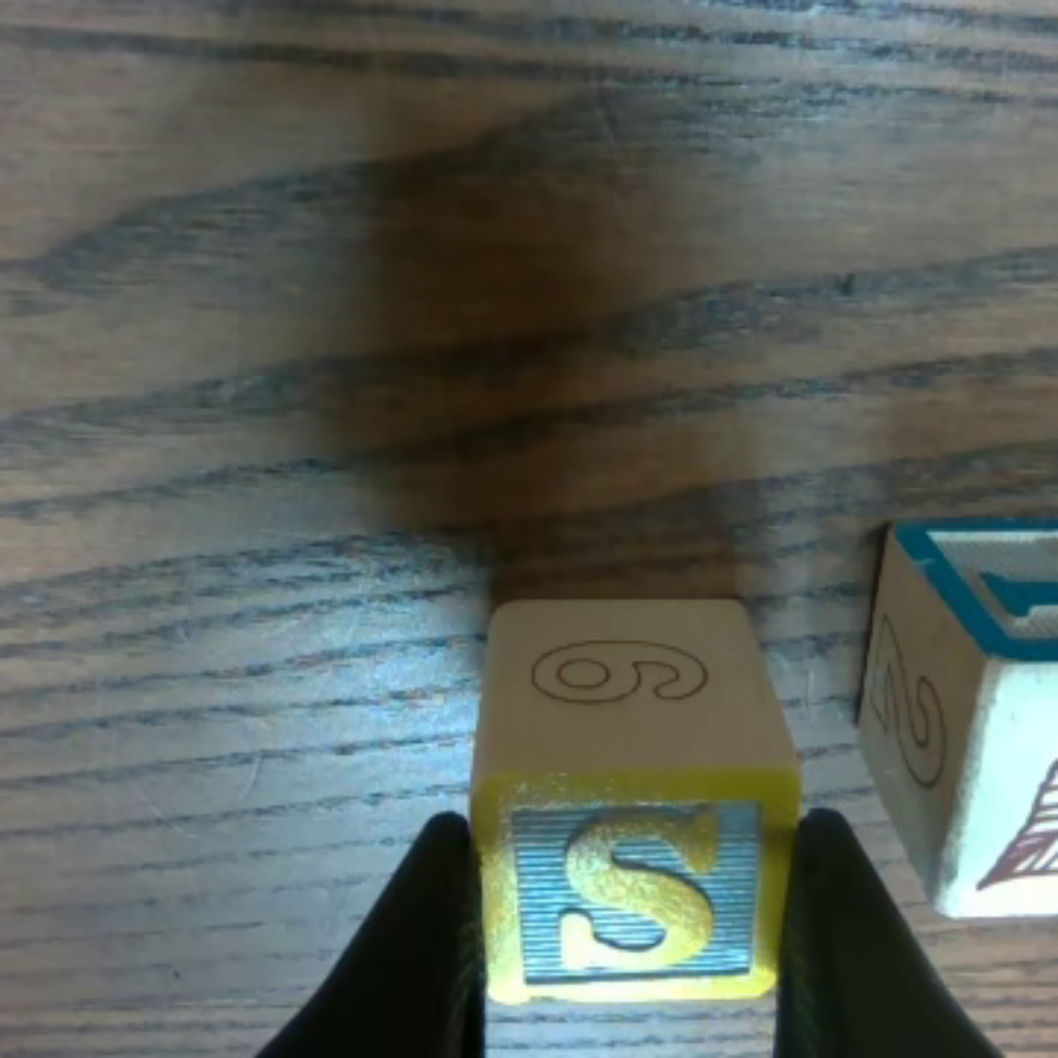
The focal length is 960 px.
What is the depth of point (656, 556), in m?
0.11
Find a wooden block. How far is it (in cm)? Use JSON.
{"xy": [636, 792], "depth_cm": 8.4}
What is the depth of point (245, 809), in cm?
11.9
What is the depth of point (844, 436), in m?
0.10
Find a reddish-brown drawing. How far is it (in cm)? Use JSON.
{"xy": [592, 671], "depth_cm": 9.6}
